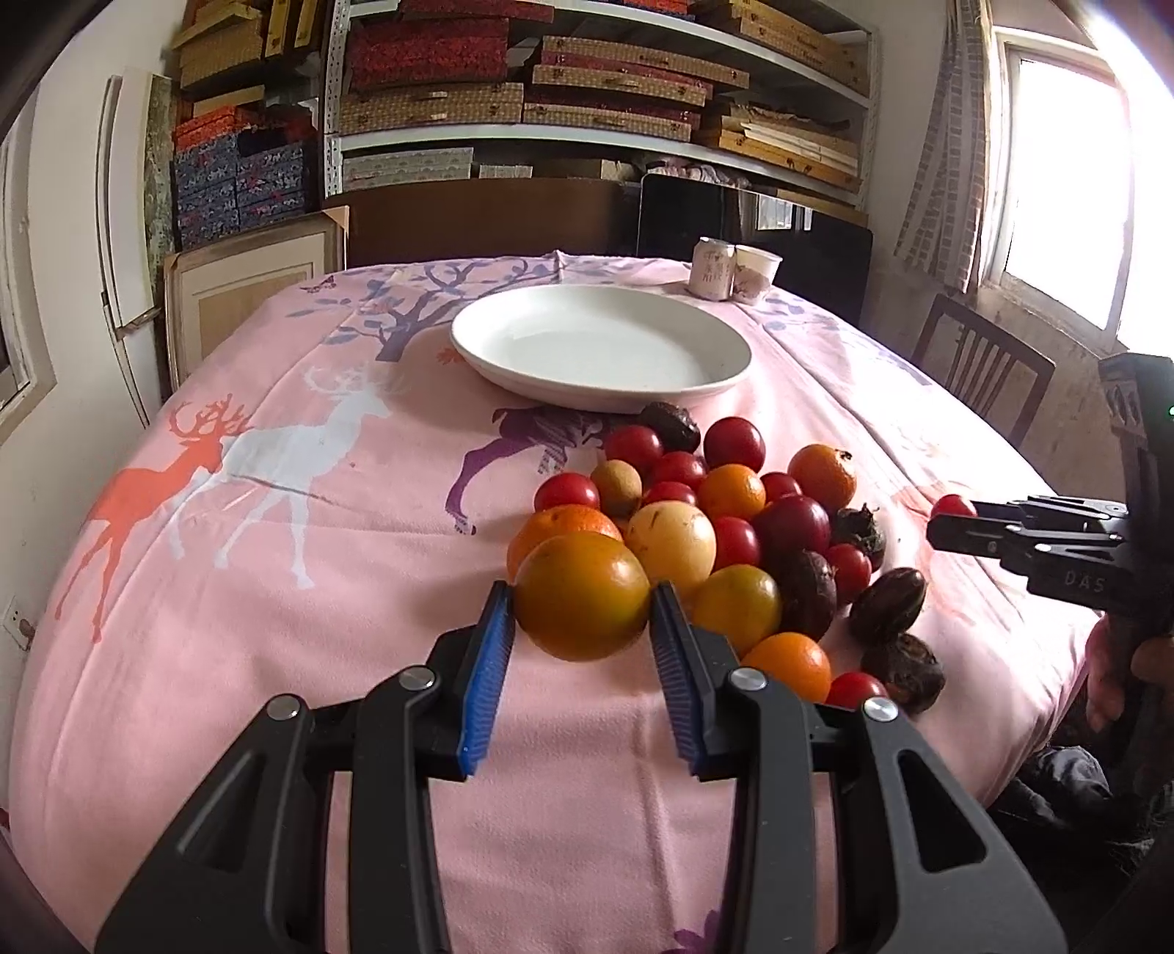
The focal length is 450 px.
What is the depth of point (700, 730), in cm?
6.5
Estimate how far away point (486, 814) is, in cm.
11.2
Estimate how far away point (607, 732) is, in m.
0.139
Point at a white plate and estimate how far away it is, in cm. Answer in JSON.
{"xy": [602, 348], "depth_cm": 40.2}
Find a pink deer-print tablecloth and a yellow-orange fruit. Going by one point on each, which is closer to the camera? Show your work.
Pink deer-print tablecloth: pixel (243, 529), depth ~ 19.3 cm
Yellow-orange fruit: pixel (582, 595), depth ~ 10.4 cm
Compare the depths: 10.4 < 19.3
Answer: yellow-orange fruit
